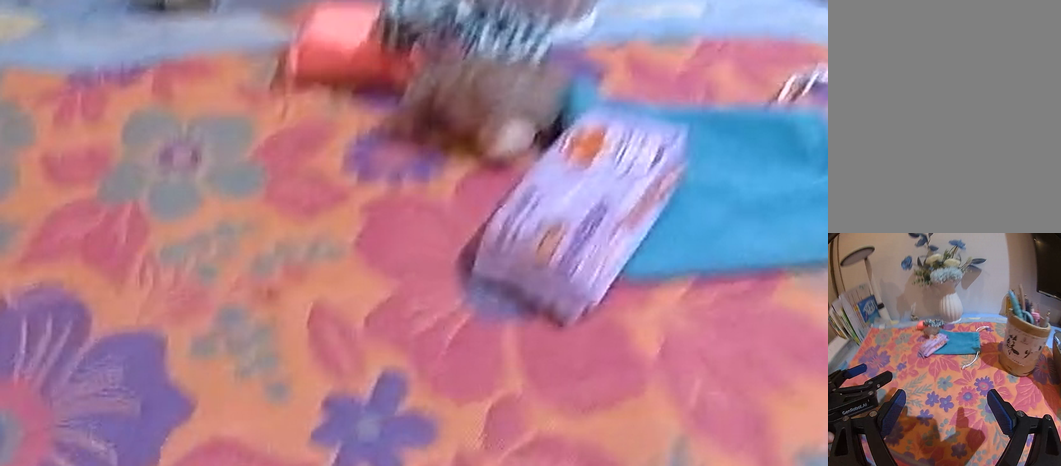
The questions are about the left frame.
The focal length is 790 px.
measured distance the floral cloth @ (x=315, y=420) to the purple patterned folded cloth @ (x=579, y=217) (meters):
0.099
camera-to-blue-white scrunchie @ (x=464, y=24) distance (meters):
0.294
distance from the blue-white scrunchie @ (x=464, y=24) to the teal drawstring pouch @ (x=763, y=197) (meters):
0.133
